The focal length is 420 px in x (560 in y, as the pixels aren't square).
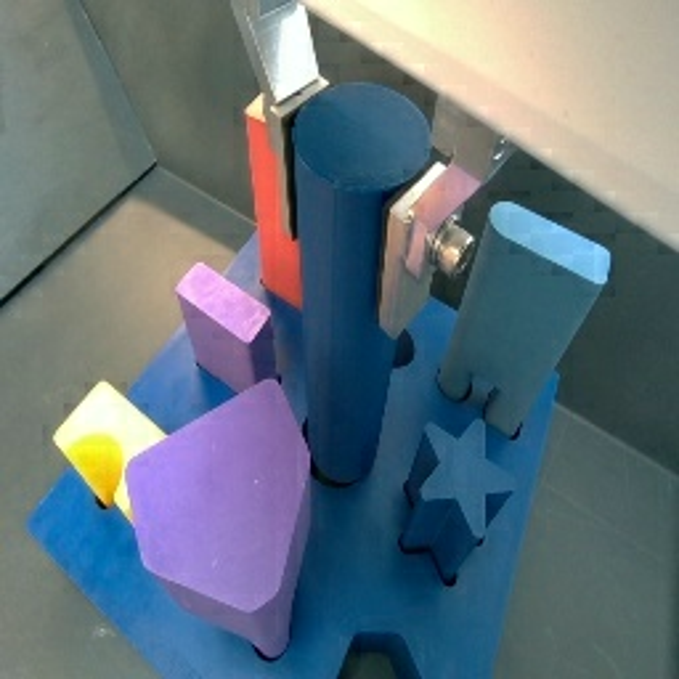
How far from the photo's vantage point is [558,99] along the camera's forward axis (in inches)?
2.52

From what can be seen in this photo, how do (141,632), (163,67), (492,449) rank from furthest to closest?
(163,67)
(492,449)
(141,632)

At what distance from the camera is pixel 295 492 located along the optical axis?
0.124 m

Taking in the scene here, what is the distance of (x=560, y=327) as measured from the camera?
0.190 metres

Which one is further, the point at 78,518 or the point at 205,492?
the point at 78,518

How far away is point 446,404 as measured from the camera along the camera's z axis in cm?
25.8

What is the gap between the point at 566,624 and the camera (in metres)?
0.249

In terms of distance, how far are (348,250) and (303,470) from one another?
0.052m

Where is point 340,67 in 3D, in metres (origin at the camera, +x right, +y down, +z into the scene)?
(0.006, -0.138, 0.279)

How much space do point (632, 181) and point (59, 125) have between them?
0.454 m

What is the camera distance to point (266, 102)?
130 millimetres

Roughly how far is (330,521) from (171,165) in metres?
0.334

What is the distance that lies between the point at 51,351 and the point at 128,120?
0.199 meters

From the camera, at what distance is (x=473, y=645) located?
196 mm

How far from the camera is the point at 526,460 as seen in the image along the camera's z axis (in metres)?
0.242

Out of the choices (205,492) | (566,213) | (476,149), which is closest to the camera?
(476,149)

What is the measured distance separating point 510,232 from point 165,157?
364 mm

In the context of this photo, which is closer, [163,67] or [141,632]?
[141,632]

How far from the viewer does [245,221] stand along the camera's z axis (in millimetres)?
400

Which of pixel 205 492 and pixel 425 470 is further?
pixel 425 470

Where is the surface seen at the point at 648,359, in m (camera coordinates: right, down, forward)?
(0.214, 0.010, 0.277)

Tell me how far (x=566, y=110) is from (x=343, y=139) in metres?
0.065

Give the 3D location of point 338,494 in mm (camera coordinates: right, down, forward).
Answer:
(3, 65, 230)
